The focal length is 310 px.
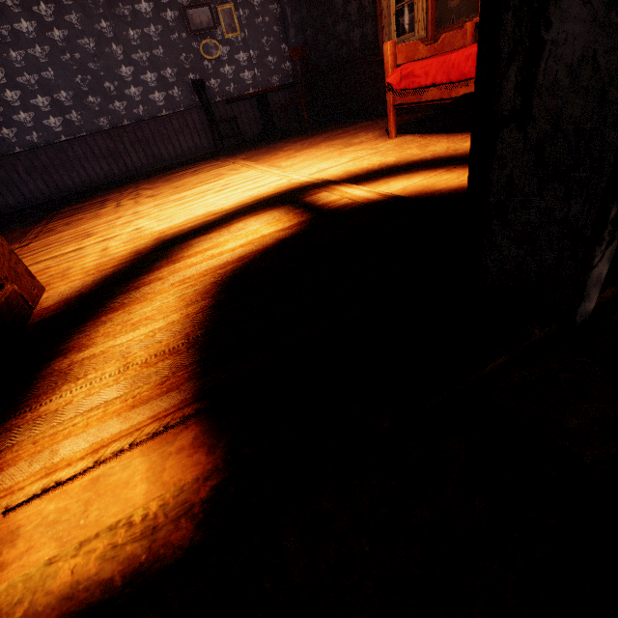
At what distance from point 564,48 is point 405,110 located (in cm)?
513

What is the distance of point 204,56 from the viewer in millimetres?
6434

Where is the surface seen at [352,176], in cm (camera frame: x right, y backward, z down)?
(34, -242, -104)

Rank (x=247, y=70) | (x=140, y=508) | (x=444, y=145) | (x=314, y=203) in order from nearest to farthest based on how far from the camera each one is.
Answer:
(x=140, y=508)
(x=314, y=203)
(x=444, y=145)
(x=247, y=70)

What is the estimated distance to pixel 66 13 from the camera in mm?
5395

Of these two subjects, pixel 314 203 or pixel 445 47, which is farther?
pixel 445 47

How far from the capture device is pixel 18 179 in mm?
6020

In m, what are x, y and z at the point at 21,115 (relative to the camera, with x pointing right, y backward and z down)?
(-5.29, -5.70, -3.57)

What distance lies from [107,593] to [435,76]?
347 cm

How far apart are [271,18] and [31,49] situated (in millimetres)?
4589

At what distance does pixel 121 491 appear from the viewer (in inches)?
26.4

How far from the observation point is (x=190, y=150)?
23.1 feet

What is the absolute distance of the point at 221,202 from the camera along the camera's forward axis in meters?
2.46

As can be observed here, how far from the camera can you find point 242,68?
6840 millimetres

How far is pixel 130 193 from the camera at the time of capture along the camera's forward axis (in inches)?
157

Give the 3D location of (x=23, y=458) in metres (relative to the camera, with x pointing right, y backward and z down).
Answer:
(-0.71, -0.77, 0.37)

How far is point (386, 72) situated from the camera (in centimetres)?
302

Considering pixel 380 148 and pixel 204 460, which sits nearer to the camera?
pixel 204 460

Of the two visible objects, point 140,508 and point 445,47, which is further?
point 445,47

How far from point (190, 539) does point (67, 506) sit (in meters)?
0.36

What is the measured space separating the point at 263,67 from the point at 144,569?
8.81 m

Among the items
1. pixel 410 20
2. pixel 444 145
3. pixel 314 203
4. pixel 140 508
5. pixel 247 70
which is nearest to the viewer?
pixel 140 508

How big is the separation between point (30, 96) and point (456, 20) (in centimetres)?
712
